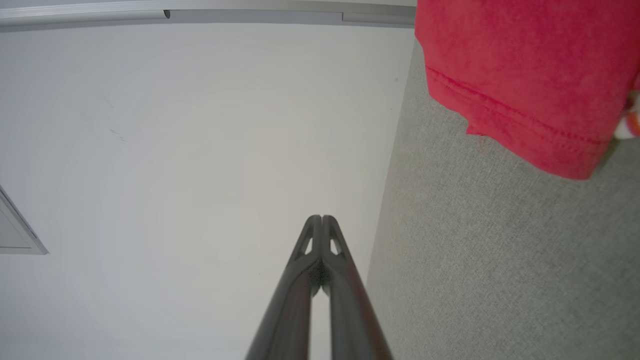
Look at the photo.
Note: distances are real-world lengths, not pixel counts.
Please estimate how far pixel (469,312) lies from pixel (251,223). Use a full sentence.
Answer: The distance separating pixel (469,312) and pixel (251,223) is roughly 57.3 cm.
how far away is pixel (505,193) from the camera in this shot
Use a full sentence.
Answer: Pixel (505,193) has a depth from the camera of 16.0 cm.
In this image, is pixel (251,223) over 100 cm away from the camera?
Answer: No.
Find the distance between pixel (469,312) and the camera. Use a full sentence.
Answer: Looking through the camera, pixel (469,312) is about 19.3 cm away.
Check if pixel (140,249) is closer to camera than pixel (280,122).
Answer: No.
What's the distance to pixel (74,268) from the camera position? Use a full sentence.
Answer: The camera depth at pixel (74,268) is 68.0 cm.
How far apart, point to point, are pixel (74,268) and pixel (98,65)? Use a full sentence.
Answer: A string stretched from pixel (74,268) to pixel (98,65) would measure 58.9 cm.
